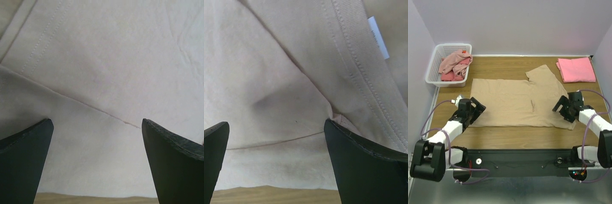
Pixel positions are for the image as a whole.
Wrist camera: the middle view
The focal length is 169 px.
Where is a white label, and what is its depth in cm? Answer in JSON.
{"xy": [378, 37], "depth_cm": 11.2}
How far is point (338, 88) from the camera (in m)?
0.135
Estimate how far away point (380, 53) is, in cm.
11.6
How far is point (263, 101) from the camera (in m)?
0.164
